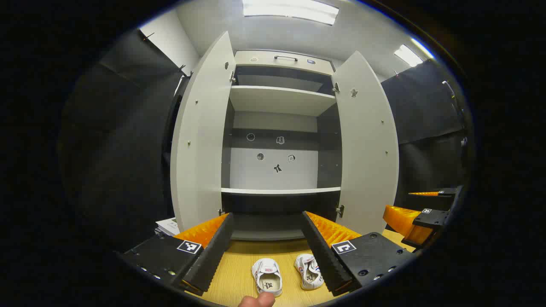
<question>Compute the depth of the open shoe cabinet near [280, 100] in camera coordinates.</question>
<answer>It's roughly 571 mm from the lens.</answer>
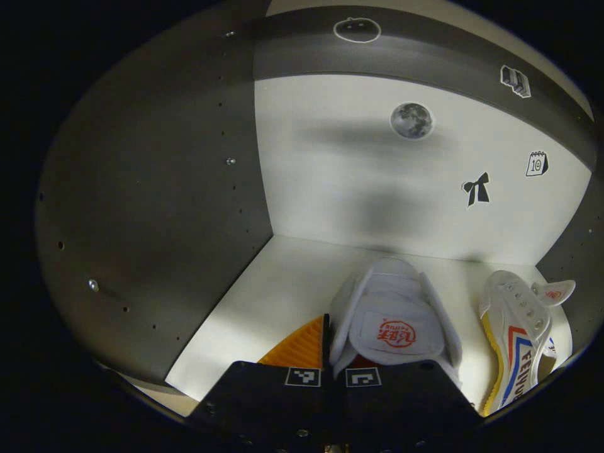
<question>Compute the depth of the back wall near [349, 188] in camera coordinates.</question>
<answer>It's roughly 209 mm from the lens.</answer>
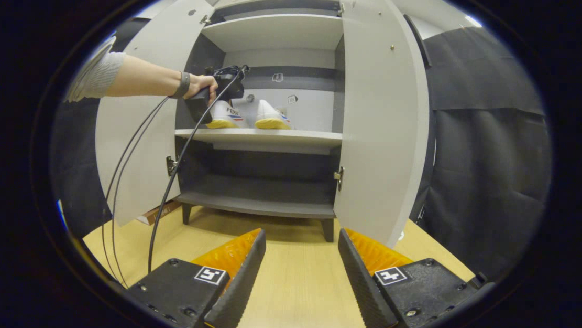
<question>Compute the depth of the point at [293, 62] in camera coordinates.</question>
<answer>It's roughly 576 mm from the lens.</answer>
